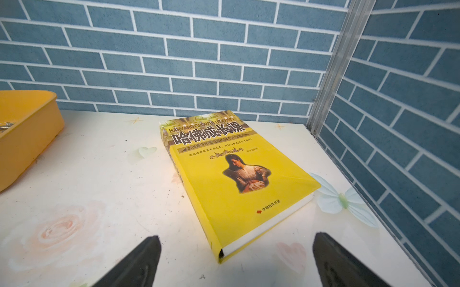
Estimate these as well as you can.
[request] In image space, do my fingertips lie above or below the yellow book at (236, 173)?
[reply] Below.
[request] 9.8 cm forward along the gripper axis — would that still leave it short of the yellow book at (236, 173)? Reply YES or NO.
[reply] YES.
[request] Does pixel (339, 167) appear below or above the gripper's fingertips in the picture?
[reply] Above.
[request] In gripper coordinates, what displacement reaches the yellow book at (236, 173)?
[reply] 0.5 cm to the right, 5.2 cm down, 14.0 cm forward.
